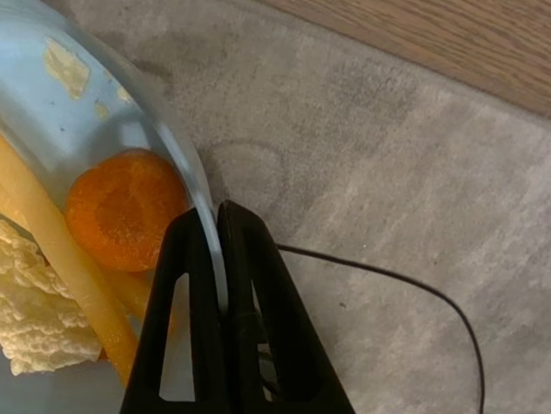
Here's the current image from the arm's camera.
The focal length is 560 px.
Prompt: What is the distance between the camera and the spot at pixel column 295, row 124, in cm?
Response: 63.8 centimeters

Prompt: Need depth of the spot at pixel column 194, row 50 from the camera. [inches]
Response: 22.4 inches

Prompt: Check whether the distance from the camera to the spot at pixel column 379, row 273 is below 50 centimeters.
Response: No

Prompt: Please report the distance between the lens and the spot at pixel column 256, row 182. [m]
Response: 0.668 meters

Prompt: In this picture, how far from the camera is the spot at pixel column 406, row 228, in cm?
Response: 75.1 centimeters

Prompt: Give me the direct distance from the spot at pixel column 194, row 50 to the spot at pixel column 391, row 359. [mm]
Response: 571 millimeters

